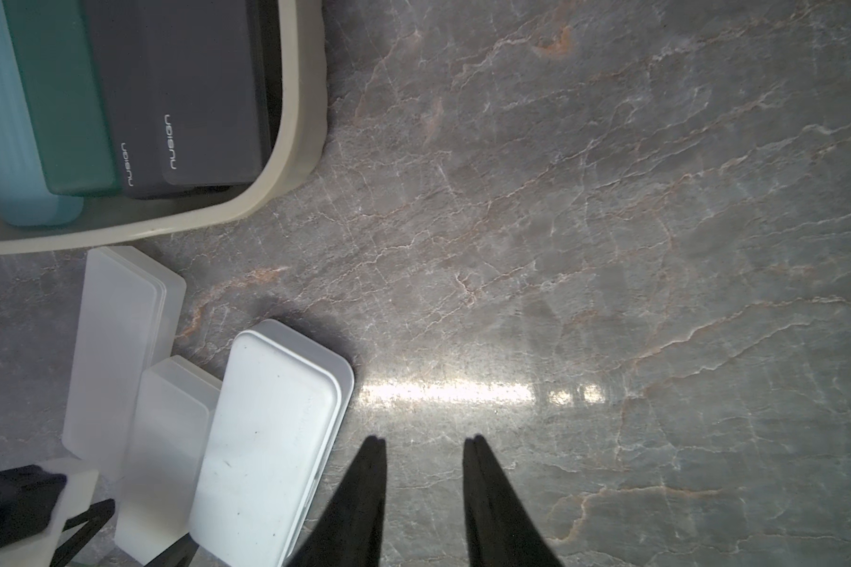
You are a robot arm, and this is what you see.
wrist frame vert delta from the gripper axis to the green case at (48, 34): 0.127 meters up
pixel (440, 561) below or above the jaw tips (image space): below
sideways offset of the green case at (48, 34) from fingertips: 0.246 meters to the left
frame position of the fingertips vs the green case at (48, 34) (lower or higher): lower
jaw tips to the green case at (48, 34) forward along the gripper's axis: 0.187 meters
